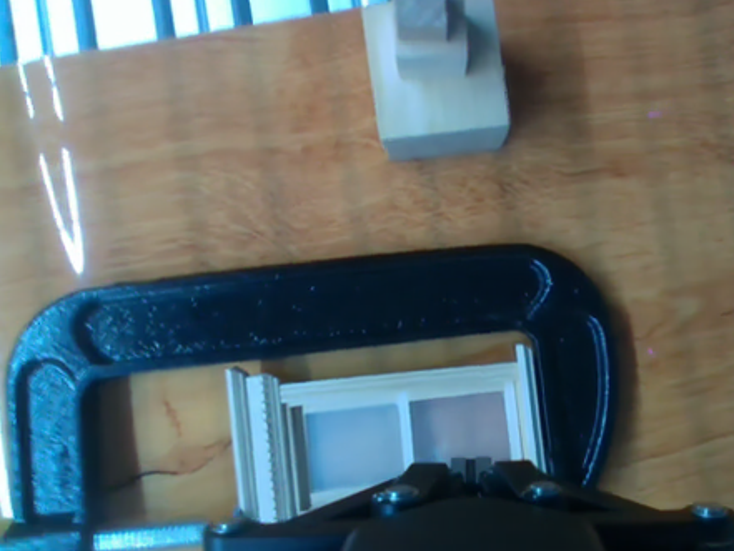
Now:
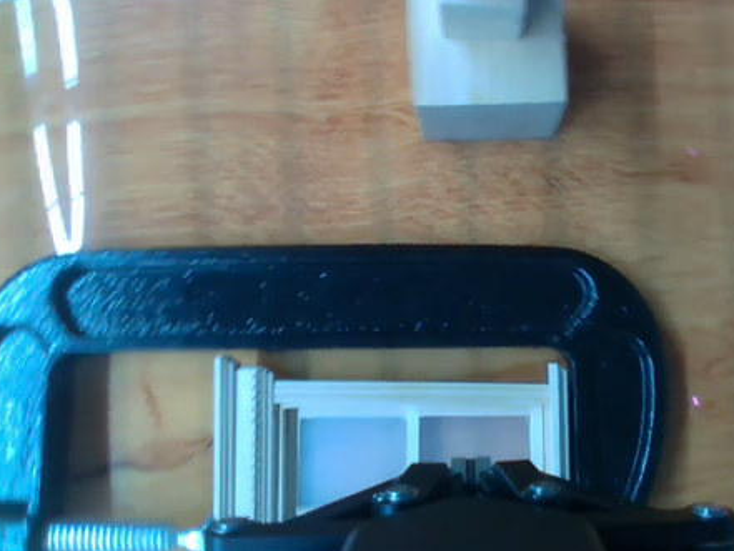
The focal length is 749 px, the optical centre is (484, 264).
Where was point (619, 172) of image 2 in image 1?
[562, 173]
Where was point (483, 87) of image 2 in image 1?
[438, 116]
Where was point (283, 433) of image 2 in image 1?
[292, 428]
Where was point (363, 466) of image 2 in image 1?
[364, 449]
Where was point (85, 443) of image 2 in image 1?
[117, 455]
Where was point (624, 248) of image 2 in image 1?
[572, 239]
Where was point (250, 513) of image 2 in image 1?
[269, 502]
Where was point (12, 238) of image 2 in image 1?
[29, 282]
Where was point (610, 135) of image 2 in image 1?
[550, 142]
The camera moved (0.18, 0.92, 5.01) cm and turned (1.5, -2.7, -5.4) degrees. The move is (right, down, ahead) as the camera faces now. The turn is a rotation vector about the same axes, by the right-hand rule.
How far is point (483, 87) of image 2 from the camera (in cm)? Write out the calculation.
Match in image 1: (438, 116)
Lens distortion: small
Without the rotation = (438, 116) rotated by (-1.5, 2.7, 5.4) degrees = (487, 134)
Shift in y = 134 - 87 = 47 px
Pixels from centre = 134 - 264 = -130 px
Depth = (focal length × move down - pixels from centre × move ahead) / shift = (749 × 0.92 - (-130) × 5.01) / 47 = (689.08 - (-651.3)) / 47 = 1340.38 / 47 = 28.5 cm
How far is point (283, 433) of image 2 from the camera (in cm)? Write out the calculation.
Match in image 1: (292, 428)
Lens distortion: small
Without the rotation = (292, 428) rotated by (-1.5, 2.7, 5.4) degrees = (313, 430)
Shift in x = 313 - 283 = 30 px
Pixels from centre = 313 - 484 = -171 px
Depth = (focal length × move right - pixels from centre × move ahead) / shift = (749 × 0.18 - (-171) × 5.01) / 30 = (134.82 - (-856.71)) / 30 = 991.53 / 30 = 33.1 cm
